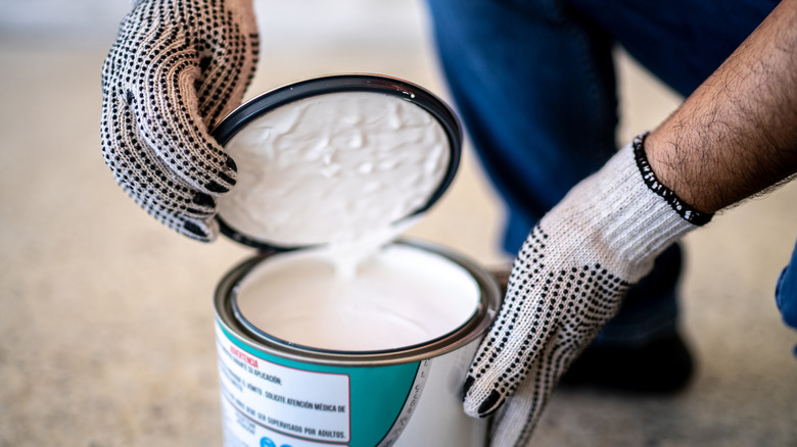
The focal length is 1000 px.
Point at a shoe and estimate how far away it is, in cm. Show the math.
Pixel: (634, 367)
Opposite edges: (565, 373), (693, 363)
Size in pixels = sqrt((693 - 565)^2 + (373 - 363)^2) = 128 px
Physical size: about 10.1 cm
Depth = focal length * physical size / size in pixels = 1000 * 10.1 / 128 = 78.9 cm
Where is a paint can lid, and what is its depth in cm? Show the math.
Pixel: (335, 159)
Opposite edges: (219, 198), (460, 127)
Size in pixels = sqrt((460 - 219)^2 + (198 - 127)^2) = 251 px
Physical size: about 15.9 cm
Depth = focal length * physical size / size in pixels = 1000 * 15.9 / 251 = 63.3 cm
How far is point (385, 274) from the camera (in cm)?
71.5
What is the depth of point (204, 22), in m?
0.583
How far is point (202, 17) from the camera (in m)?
0.583
